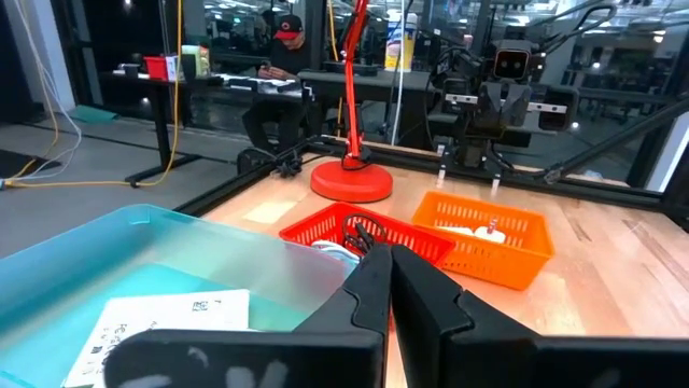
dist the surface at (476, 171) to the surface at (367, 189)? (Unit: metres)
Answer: 0.266 metres
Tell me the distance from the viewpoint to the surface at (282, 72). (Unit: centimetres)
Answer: 237.1 centimetres
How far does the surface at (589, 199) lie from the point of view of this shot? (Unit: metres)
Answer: 0.659 metres
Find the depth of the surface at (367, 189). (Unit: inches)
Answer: 22.7 inches
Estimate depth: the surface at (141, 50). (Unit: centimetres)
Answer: 356.8 centimetres
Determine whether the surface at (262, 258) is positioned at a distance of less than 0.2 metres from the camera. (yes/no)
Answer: No
